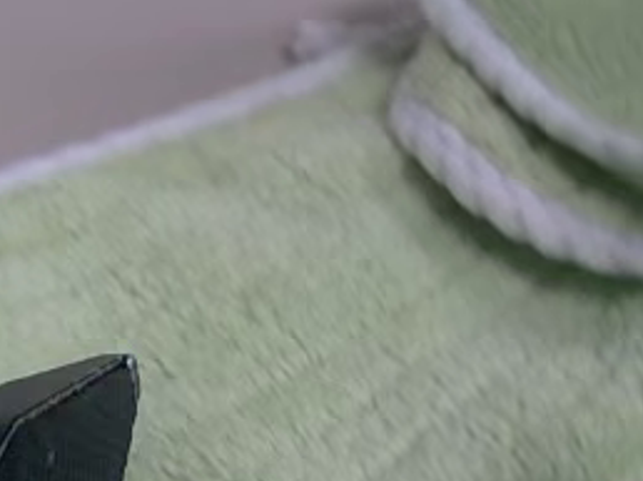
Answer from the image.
<question>Can you measure the spot at column 624, row 332 to the spot at column 300, row 68, in meters?</question>
<answer>0.105</answer>
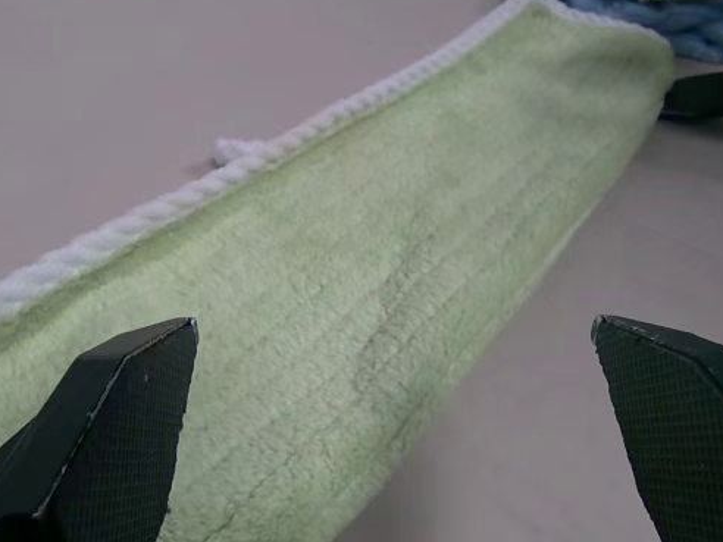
<question>Can you measure the spot at column 269, row 135 to the spot at column 513, row 301, in meters?</question>
<answer>0.113</answer>
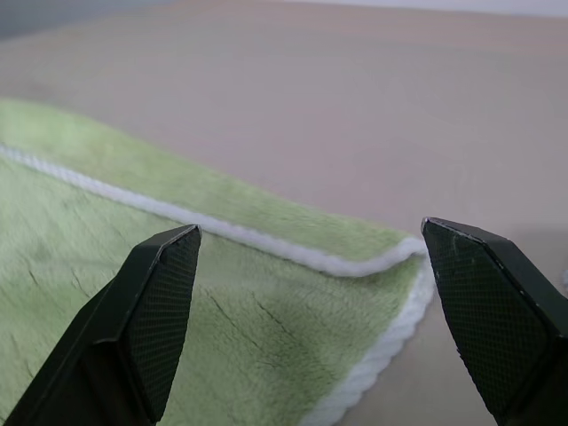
<question>Can you measure the spot at column 185, row 287 to the spot at column 56, row 291, in meters?</question>
<answer>0.115</answer>
